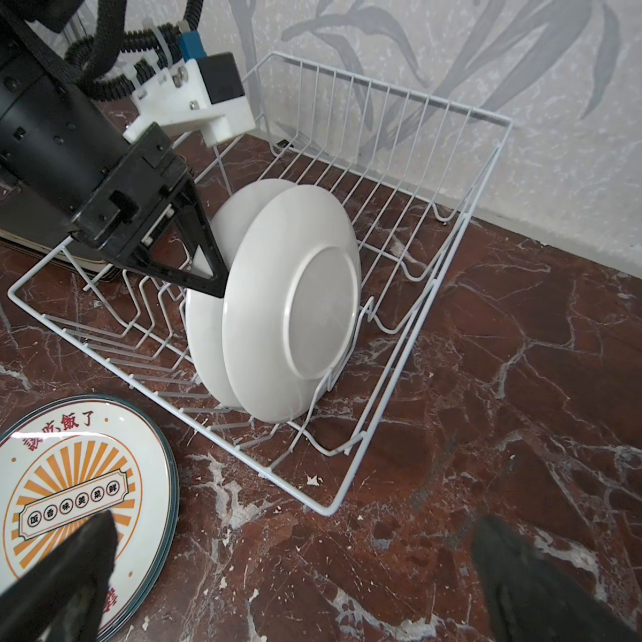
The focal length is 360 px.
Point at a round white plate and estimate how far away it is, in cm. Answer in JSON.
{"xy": [293, 277], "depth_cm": 27.2}
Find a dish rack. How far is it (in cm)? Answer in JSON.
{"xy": [400, 150], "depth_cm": 53.5}
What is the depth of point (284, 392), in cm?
29.8
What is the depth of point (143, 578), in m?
0.292
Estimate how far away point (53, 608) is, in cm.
7.0
